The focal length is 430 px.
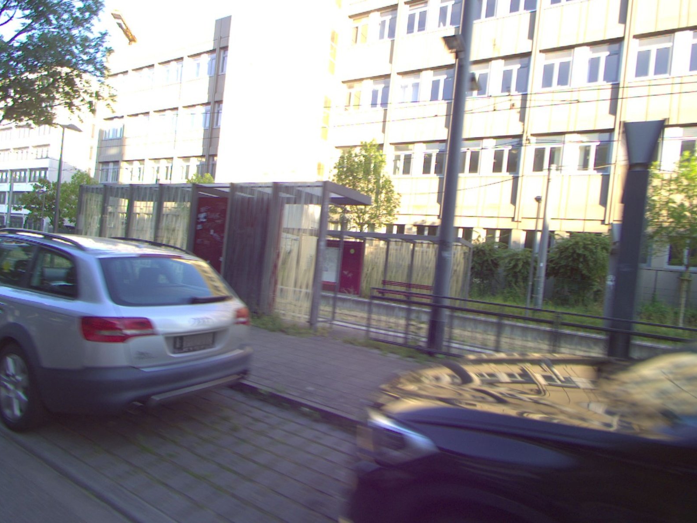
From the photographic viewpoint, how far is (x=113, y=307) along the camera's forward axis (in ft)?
9.69

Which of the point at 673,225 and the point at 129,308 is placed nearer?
the point at 129,308

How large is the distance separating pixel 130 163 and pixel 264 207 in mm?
42411

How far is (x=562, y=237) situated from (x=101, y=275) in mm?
22110

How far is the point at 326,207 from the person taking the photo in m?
7.93

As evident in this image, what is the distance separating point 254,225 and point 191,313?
5754 mm

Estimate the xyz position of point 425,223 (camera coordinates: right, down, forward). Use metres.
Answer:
(4.91, -2.33, 27.81)

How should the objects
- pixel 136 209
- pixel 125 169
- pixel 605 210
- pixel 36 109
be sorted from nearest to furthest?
pixel 36 109
pixel 136 209
pixel 605 210
pixel 125 169

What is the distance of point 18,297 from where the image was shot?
3.27 meters

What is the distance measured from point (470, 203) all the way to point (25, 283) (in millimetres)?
25546

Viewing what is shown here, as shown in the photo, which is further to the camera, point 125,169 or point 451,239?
point 125,169

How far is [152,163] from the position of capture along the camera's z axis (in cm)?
4277

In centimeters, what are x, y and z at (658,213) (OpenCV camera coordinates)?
(1073, -160, 1540)

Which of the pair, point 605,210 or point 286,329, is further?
point 605,210

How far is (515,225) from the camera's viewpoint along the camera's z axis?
25164 millimetres

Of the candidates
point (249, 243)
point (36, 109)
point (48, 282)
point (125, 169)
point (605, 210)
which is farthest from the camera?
point (125, 169)

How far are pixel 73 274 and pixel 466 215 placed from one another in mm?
25208

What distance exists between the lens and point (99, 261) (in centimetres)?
316

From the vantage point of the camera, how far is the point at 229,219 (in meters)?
9.07

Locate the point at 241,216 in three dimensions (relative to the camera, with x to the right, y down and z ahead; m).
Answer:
(-2.29, -0.91, 9.10)

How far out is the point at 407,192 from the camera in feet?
94.1

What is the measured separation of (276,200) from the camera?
8.52m

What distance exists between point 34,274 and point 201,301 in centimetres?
138
